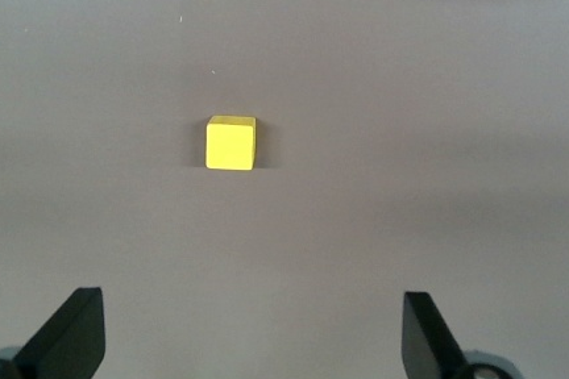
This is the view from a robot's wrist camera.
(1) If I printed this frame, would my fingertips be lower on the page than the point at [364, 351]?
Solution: no
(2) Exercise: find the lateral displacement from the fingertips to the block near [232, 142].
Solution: 4.8 cm left
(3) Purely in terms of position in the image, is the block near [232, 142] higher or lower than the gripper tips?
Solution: higher
